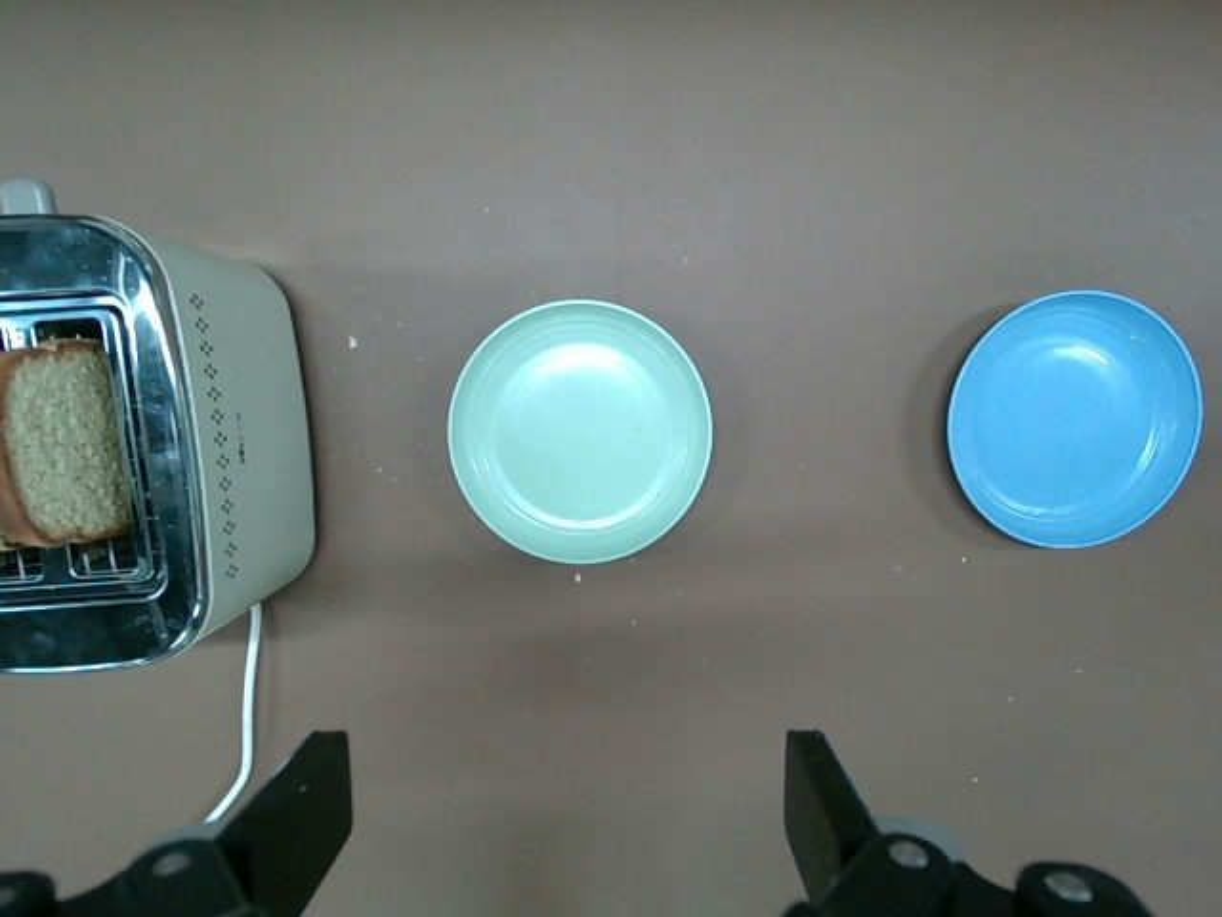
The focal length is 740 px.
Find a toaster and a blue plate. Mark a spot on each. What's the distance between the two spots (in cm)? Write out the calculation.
Toaster: pixel (193, 325), depth: about 41.2 cm
Blue plate: pixel (1075, 402), depth: about 57.0 cm
Offset across the image: about 59.4 cm
Depth offset = 57.0 - 41.2 = 15.8 cm
Distance = sqrt(offset across the image^2 + depth offset^2) = sqrt(59.4^2 + 15.8^2) = 61.5 cm
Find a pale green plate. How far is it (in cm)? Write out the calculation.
Pixel: (579, 409)
Edges: (449, 431), (711, 431)
Size in the image = 711 - 449 = 262 px
Physical size: about 19.6 cm
Distance from the camera = focal length * physical size / size in the image = 740 * 19.6 / 262 = 55.4 cm
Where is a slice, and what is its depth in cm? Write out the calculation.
Pixel: (65, 482)
Edges: (65, 341), (65, 543)
Size in the image = 543 - 341 = 202 px
Physical size: about 10.5 cm
Distance from the camera = focal length * physical size / size in the image = 740 * 10.5 / 202 = 38.5 cm
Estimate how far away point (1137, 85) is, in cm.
55.2
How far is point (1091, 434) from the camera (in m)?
0.572
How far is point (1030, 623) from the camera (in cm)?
60.2
